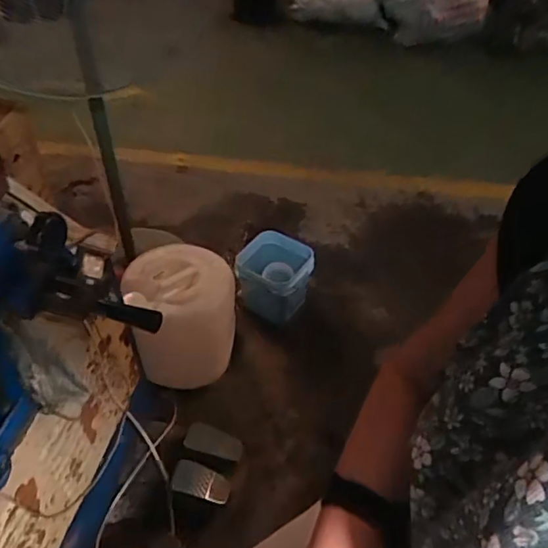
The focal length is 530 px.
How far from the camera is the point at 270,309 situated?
69.19 inches

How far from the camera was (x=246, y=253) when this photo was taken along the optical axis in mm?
1742

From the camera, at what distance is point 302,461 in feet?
4.523

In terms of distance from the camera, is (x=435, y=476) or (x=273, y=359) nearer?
(x=435, y=476)

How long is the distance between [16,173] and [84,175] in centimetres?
110.4

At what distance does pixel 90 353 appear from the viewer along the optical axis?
3.303 ft

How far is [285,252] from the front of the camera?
1.726 metres

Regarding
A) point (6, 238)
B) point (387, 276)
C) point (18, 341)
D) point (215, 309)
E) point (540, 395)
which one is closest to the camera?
point (540, 395)

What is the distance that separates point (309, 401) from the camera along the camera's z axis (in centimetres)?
153.3

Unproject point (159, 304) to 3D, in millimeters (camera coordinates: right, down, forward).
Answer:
(-299, 80, 1381)

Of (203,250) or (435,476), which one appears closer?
(435,476)

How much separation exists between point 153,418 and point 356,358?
0.661 m

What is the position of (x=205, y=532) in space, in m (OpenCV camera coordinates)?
(-0.151, 0.576, 1.170)

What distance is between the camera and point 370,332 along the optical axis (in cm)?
175.3

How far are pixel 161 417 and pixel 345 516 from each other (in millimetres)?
1100

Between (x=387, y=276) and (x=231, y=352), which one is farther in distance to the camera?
(x=387, y=276)

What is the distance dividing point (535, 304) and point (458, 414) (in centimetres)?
7.6

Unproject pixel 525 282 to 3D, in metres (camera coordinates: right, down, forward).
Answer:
(0.127, 0.004, 0.266)

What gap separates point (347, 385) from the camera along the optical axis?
1633 millimetres

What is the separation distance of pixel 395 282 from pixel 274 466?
82.8cm

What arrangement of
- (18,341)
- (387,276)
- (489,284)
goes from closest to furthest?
(489,284) < (18,341) < (387,276)

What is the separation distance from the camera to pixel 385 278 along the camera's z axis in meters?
1.890

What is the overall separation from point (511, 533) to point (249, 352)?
1.395 meters
